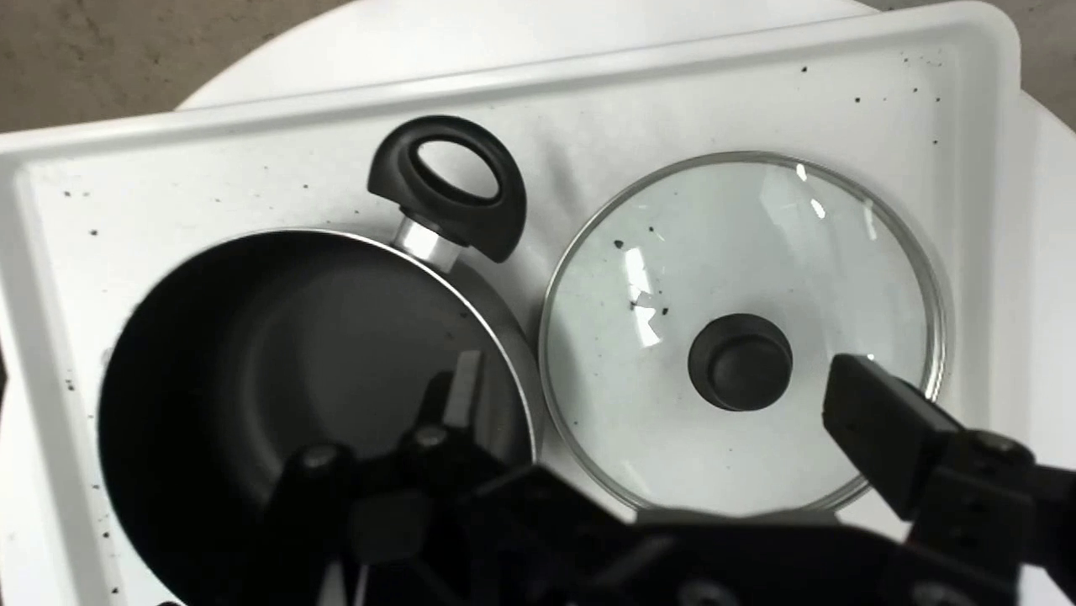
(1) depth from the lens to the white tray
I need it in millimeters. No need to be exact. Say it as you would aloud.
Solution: Four hundred twenty-four millimetres.
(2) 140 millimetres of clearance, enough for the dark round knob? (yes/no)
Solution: Yes.
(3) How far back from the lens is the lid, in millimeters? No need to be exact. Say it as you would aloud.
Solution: Three hundred ninety-five millimetres.
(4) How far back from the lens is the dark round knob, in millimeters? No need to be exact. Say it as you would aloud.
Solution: Three hundred fifty-three millimetres.
